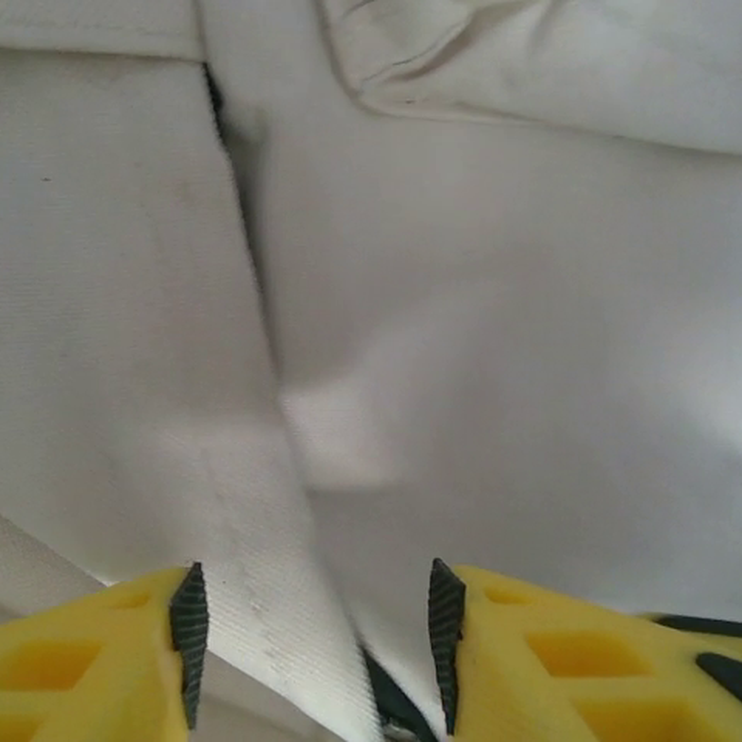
Distance between end-effector fingertips and the student bag at [507, 309]?
9.8 centimetres
